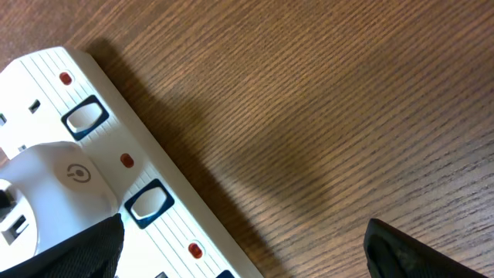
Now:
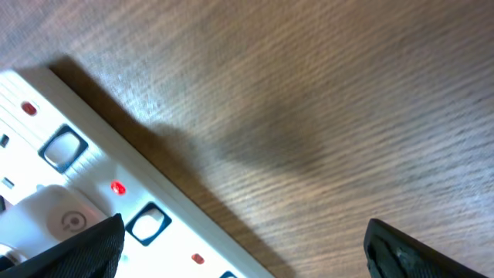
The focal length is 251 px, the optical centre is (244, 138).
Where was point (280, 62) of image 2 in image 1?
[210, 137]
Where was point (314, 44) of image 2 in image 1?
[232, 121]
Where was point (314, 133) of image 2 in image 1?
[246, 193]
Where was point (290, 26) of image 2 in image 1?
[213, 110]
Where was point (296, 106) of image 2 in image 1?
[227, 171]
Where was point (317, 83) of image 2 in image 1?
[240, 150]
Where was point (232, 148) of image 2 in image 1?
hidden
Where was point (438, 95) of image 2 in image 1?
[338, 151]
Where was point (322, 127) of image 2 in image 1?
[251, 188]
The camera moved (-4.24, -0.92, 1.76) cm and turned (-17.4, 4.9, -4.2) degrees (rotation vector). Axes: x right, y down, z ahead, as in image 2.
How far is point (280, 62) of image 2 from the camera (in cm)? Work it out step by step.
Match in image 1: (210, 137)
Lens distortion: small
With the camera's turn undone = (210, 137) rotated by (17.4, -4.9, 4.2) degrees = (188, 54)
Shift in x = 188 - 280 = -92 px
Pixels from centre = 188 - 244 = -56 px
Depth = (focal length × move right - pixels from centre × move ahead) / shift = (251 × (-4.24) - (-56) × 1.76) / (-92) = (-1064.24 - (-98.56)) / (-92) = -965.68 / (-92) = 10.5 cm
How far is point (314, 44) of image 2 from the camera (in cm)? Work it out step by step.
Match in image 1: (232, 121)
Lens distortion: small
With the camera's turn undone = (232, 121) rotated by (17.4, -4.9, 4.2) degrees = (213, 38)
Shift in x = 213 - 314 = -101 px
Pixels from centre = 213 - 244 = -31 px
Depth = (focal length × move right - pixels from centre × move ahead) / shift = (251 × (-4.24) - (-31) × 1.76) / (-101) = (-1064.24 - (-54.56)) / (-101) = -1009.68 / (-101) = 10.0 cm
